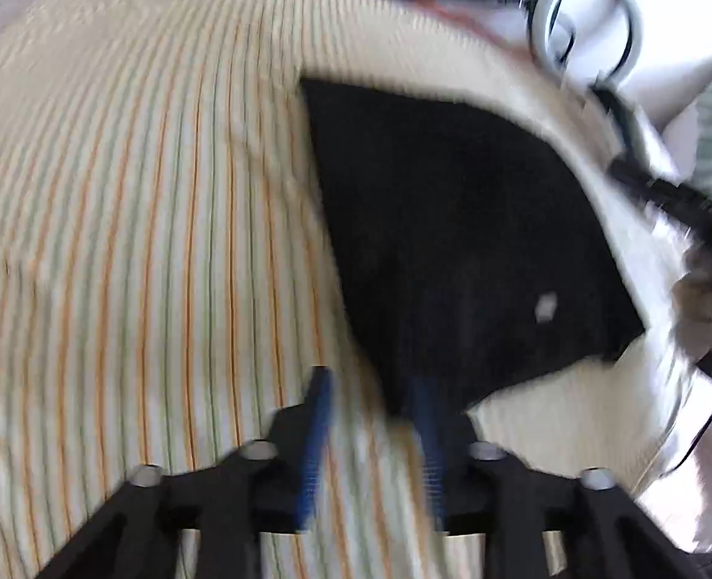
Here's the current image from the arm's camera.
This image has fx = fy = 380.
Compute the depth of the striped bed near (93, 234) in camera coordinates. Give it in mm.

It's roughly 131 millimeters from the lens.

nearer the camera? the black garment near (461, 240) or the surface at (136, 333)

The surface at (136, 333), I think.

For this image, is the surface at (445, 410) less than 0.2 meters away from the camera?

Yes.

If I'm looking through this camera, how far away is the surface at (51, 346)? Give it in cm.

The camera is 11 centimeters from the surface at (51, 346).

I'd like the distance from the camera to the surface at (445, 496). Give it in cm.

Estimated at 7 centimeters.

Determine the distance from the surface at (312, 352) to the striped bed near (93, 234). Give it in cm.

They're about 11 centimeters apart.

